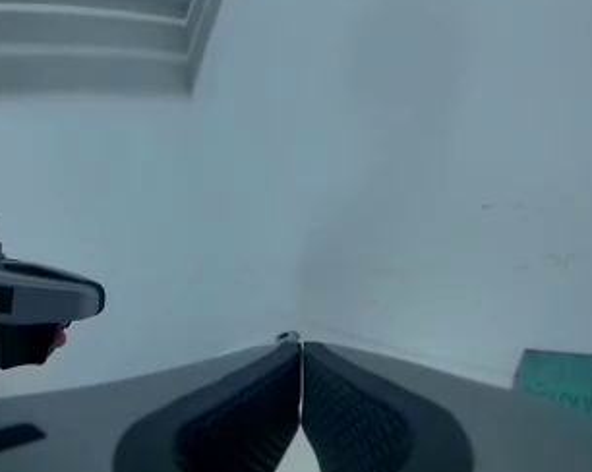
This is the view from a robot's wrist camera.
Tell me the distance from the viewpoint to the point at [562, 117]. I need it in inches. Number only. 12.4
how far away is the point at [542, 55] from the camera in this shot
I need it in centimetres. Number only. 30.4
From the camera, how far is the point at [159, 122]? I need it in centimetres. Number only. 102.5
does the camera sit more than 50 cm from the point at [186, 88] Yes
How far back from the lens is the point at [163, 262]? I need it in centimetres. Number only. 108.3
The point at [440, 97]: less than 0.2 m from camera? No
